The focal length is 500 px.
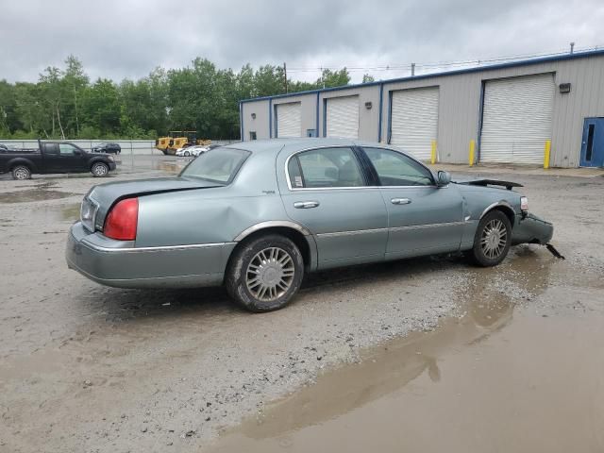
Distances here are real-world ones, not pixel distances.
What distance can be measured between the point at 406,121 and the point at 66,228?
26.1 meters

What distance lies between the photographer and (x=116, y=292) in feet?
16.6

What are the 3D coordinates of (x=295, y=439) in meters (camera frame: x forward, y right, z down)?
(2.72, -0.03, 1.16)

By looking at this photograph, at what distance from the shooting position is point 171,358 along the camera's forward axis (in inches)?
144

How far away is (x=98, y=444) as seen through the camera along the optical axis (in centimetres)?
264

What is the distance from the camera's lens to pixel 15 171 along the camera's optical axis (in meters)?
18.8

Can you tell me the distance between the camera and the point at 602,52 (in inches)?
859

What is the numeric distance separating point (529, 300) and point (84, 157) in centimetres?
1944

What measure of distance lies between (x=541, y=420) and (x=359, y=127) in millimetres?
32878

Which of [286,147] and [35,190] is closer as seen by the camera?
[286,147]

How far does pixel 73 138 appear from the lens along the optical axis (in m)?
77.4

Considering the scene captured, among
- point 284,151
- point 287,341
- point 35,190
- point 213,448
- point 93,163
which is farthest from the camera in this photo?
point 93,163

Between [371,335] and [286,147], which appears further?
[286,147]

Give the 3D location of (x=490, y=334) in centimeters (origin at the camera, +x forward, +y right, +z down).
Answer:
(411, 154, 89)

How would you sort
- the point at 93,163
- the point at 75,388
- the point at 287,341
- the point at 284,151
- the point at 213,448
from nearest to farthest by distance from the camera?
the point at 213,448
the point at 75,388
the point at 287,341
the point at 284,151
the point at 93,163

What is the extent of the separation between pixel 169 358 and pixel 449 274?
3478mm

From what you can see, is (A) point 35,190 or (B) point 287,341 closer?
(B) point 287,341

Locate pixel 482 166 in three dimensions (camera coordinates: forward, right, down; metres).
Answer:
(26.53, 9.58, -3.18)

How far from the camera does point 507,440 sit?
8.88 feet

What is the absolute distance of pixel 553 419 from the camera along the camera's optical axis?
2900mm

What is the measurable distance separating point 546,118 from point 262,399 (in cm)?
2551

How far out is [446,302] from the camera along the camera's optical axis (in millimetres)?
4867

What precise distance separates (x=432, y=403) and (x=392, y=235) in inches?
89.3
